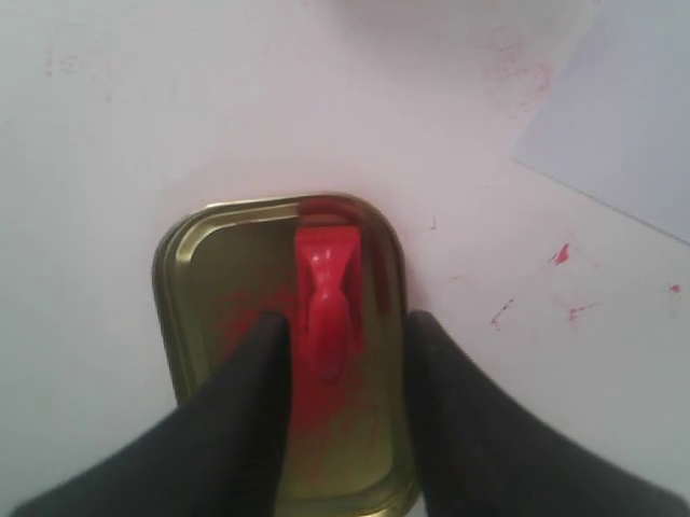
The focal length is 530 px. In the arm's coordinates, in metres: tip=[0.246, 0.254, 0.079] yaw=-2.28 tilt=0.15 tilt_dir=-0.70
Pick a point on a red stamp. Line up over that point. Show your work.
Red stamp: pixel (323, 290)
Going straight down, the gripper lands at: (340, 320)
Gap right in the picture ≈ -0.005 m
Gap up in the picture ≈ 0.009 m
Picture right, in the arm's axes = (cos(yaw), sin(yaw)) = (cos(-2.28), sin(-2.28)) = (-0.651, -0.759)
Picture up, in the arm's axes = (-sin(yaw), cos(yaw)) = (0.759, -0.651)
Move = gap right × picture right + gap up × picture up = -0.005 × (-0.651, -0.759) + 0.009 × (0.759, -0.651) = (0.010, -0.002) m
Goal = tip + move = (0.246, 0.254) + (0.010, -0.002) = (0.256, 0.252) m
Length of the move = √(0.010² + (-0.002)²) = 0.010 m
Lined up before moving (within 0.02 m)? 0.010 < 0.02, so yes
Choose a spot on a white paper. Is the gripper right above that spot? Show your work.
White paper: pixel (637, 129)
Going straight down, the gripper lands at: (340, 320)
Gap right in the picture ≈ 0.102 m
Gap up in the picture ≈ 0.057 m
Picture right, in the arm's axes = (cos(yaw), sin(yaw)) = (cos(-2.28), sin(-2.28)) = (-0.651, -0.759)
Picture up, in the arm's axes = (-sin(yaw), cos(yaw)) = (0.759, -0.651)
Move = gap right × picture right + gap up × picture up = 0.102 × (-0.651, -0.759) + 0.057 × (0.759, -0.651) = (-0.023, -0.115) m
Goal = tip + move = (0.246, 0.254) + (-0.023, -0.115) = (0.223, 0.139) m
Length of the move = √((-0.023)² + (-0.115)²) = 0.117 m
Lined up (within 0.02 m)? 0.117 ≥ 0.02, so no
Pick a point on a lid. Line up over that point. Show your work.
Lid: pixel (171, 281)
Going straight down, the gripper lands at: (340, 320)
Gap right in the picture ≈ -0.060 m
Gap up in the picture ≈ 0.000 m
Picture right, in the arm's axes = (cos(yaw), sin(yaw)) = (cos(-2.28), sin(-2.28)) = (-0.651, -0.759)
Picture up, in the arm's axes = (-sin(yaw), cos(yaw)) = (0.759, -0.651)
Move = gap right × picture right + gap up × picture up = -0.060 × (-0.651, -0.759) + 0.000 × (0.759, -0.651) = (0.039, 0.046) m
Goal = tip + move = (0.246, 0.254) + (0.039, 0.046) = (0.285, 0.300) m
Length of the move = √(0.039² + 0.046²) = 0.060 m
Lined up before moving (within 0.02 m)? 0.060 ≥ 0.02, so no
